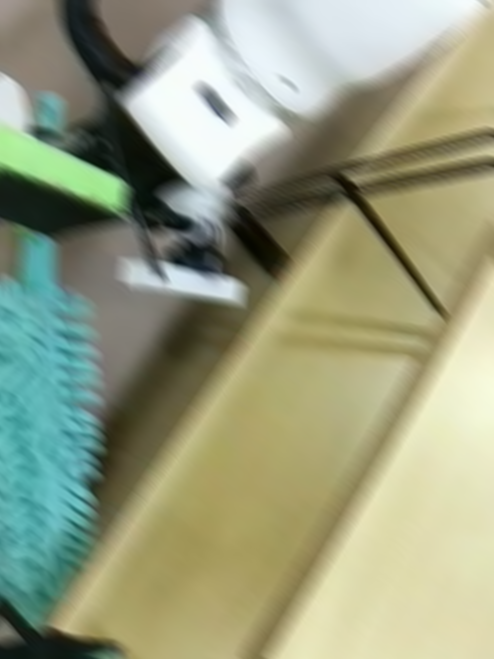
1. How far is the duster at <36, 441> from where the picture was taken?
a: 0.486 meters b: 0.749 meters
a
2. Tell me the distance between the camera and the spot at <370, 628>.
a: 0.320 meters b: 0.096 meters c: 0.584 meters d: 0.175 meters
a
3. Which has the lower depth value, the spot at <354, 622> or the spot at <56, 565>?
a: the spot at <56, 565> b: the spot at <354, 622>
b
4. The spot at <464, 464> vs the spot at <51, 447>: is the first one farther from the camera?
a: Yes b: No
b
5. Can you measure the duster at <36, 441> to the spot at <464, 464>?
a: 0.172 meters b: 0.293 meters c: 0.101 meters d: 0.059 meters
b
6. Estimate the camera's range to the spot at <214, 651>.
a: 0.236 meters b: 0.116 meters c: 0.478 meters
c
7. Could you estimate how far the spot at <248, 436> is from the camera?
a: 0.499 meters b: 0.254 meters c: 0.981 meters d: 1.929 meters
a
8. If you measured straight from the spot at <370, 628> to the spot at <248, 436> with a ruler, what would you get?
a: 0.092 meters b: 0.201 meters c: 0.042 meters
b
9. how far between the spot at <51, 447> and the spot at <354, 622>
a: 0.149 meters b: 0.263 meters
b
